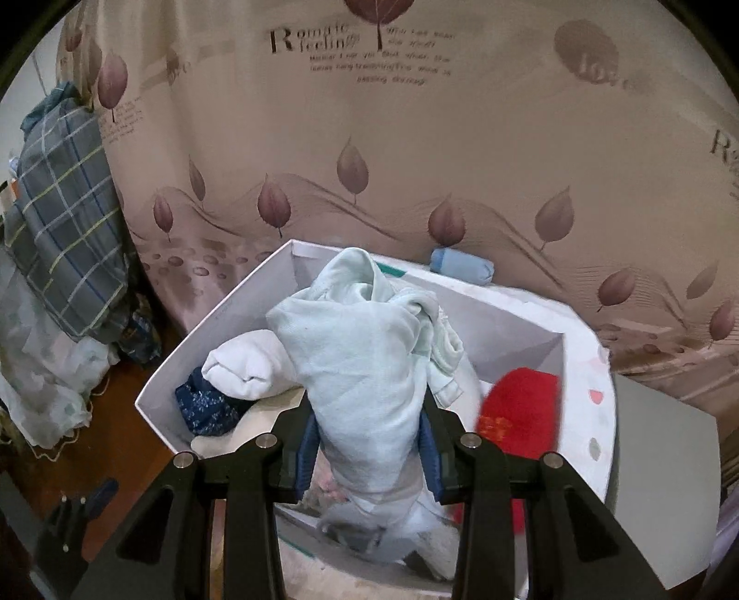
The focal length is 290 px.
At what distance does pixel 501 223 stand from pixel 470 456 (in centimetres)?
36.7

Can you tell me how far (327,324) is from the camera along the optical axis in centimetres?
8.9

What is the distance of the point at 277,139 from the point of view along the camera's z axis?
353 mm

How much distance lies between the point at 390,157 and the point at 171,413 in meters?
0.384

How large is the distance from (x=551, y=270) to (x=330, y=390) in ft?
1.352

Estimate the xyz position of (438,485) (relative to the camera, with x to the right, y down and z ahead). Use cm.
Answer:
(1.9, 4.7, 6.6)

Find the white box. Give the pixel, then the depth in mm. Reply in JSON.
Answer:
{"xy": [222, 319], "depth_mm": 228}

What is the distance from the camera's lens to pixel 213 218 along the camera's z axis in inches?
18.15

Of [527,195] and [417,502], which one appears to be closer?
[417,502]

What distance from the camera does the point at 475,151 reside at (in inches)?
11.44

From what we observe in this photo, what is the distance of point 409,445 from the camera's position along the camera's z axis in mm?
97

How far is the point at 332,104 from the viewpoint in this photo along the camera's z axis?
29.8 cm

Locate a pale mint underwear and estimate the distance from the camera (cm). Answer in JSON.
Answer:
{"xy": [370, 369], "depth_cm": 8.9}

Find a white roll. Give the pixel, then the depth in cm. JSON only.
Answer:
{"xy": [245, 369], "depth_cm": 18.2}

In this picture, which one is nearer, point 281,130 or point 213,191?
point 281,130

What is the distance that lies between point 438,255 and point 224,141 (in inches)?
15.48

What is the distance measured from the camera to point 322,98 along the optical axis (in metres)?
0.293

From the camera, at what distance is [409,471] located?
0.103 metres

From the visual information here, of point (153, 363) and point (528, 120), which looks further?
point (153, 363)

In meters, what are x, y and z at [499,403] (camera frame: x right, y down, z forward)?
(0.096, 0.066, 0.187)
